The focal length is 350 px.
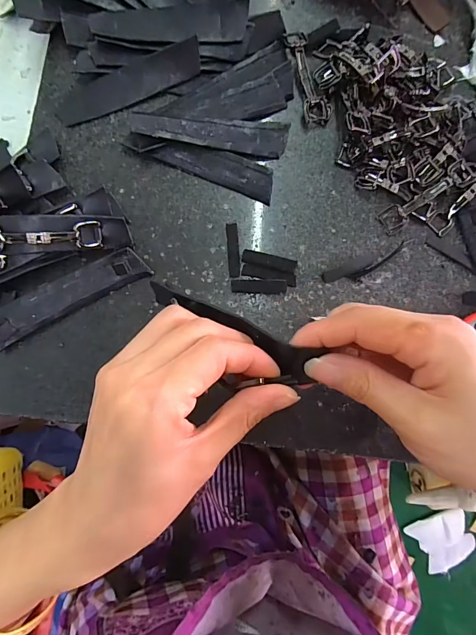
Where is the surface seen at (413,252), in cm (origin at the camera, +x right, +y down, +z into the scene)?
(13.3, -4.9, 27.0)

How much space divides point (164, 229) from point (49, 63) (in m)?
0.165

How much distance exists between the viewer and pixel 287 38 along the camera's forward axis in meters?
0.279

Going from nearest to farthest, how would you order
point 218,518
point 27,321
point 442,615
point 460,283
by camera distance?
point 27,321
point 460,283
point 218,518
point 442,615

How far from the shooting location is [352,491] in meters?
0.343

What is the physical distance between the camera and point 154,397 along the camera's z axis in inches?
5.21

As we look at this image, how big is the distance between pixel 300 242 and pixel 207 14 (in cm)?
18.4

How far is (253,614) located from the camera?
28.2cm

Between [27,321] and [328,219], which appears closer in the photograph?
[27,321]

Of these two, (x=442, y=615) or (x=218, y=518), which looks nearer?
(x=218, y=518)

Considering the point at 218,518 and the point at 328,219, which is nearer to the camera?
the point at 328,219

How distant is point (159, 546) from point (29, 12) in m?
0.469

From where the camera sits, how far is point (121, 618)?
0.789 ft

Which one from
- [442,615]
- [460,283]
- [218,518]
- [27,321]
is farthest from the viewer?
[442,615]

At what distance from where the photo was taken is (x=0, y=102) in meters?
0.298

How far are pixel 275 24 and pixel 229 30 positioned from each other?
1.51 inches

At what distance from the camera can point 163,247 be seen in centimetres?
26.3

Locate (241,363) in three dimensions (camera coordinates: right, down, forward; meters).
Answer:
(0.002, 0.020, 0.156)

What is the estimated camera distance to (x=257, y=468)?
0.365 m

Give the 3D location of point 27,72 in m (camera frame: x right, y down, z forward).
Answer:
(-0.180, -0.210, 0.304)

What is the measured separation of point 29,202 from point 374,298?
26.0 cm

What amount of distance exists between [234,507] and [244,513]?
0.040 feet

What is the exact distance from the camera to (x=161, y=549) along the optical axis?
0.342m
